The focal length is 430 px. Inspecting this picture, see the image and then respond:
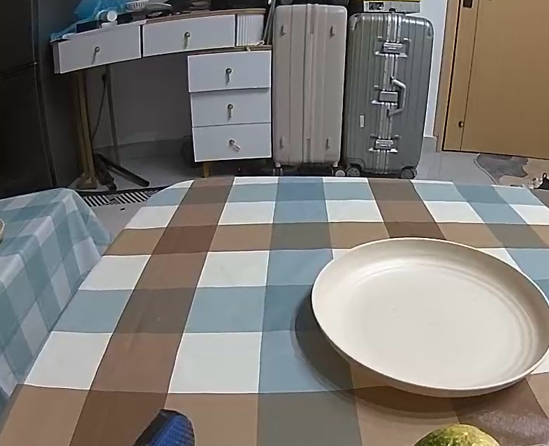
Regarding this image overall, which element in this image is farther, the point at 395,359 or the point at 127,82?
the point at 127,82

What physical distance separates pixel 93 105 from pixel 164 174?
65.4 cm

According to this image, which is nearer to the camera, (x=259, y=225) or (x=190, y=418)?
(x=190, y=418)

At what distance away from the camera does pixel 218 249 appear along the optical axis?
18.32 inches

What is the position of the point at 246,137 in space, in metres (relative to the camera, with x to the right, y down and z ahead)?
(-0.129, -0.373, 1.868)

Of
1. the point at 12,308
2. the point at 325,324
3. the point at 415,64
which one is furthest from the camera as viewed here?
the point at 415,64

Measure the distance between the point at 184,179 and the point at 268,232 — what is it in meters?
1.568

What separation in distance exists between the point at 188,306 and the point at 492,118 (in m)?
2.393

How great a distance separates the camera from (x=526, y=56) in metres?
2.047

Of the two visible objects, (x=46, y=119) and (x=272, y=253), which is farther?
(x=46, y=119)

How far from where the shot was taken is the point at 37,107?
1739mm

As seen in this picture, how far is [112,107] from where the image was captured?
7.196 feet

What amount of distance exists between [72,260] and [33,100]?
49.54 inches

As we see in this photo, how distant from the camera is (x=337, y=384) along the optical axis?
0.281 m

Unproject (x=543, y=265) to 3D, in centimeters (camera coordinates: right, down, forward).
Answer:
(29.2, 4.0, 40.5)

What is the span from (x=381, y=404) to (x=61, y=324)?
0.965ft

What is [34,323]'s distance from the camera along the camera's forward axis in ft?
2.313

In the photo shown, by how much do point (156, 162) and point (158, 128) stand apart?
0.207 m

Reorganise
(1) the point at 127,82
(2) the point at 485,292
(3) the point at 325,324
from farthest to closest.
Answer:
(1) the point at 127,82 > (2) the point at 485,292 > (3) the point at 325,324

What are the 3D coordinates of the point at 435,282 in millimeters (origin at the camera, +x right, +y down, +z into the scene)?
(149, 54, 377)

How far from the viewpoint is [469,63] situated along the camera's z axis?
210.8 centimetres

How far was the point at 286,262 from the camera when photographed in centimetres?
43.3

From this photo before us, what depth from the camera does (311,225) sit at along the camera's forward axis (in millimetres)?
507
